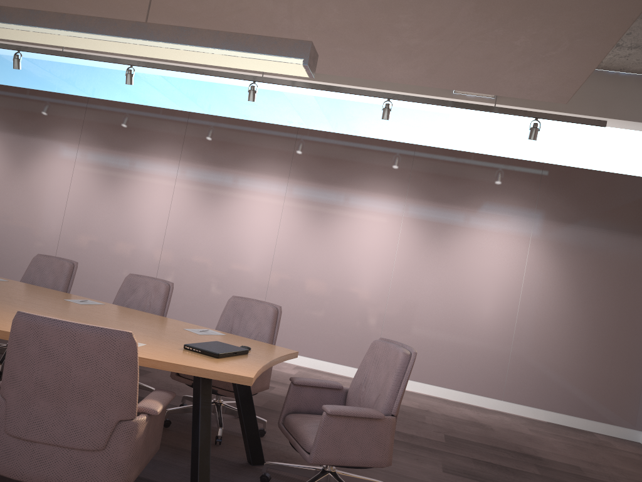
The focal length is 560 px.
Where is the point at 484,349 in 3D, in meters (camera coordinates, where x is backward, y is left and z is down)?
(-6.73, -1.98, 1.32)

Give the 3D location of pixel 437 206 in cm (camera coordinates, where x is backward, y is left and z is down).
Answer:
(-695, -145, -43)

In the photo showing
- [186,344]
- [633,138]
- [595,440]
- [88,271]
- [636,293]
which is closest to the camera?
[186,344]

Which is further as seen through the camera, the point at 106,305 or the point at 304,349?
the point at 304,349

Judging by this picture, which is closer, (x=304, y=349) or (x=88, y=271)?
(x=304, y=349)

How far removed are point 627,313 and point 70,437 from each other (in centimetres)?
629

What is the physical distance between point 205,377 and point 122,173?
581 centimetres

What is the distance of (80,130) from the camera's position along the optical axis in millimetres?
7893

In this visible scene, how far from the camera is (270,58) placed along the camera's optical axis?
3120mm

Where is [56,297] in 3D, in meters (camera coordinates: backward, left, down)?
(-3.95, 1.88, 0.40)

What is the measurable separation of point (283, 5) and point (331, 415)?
2831mm

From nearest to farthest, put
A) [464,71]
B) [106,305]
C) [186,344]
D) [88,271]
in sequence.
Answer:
1. [186,344]
2. [106,305]
3. [464,71]
4. [88,271]

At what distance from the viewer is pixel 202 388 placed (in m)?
2.82

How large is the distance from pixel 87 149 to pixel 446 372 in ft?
18.8

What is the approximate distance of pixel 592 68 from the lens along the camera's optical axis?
4.04m

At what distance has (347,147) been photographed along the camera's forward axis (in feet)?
23.6

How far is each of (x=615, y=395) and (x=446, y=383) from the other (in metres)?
1.91

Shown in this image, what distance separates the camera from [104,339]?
2.08 metres

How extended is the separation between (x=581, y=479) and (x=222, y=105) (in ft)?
20.4

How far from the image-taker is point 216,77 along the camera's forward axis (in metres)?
7.95

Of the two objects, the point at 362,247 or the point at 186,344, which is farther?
the point at 362,247

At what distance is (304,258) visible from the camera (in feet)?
23.6

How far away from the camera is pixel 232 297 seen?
4.49 metres
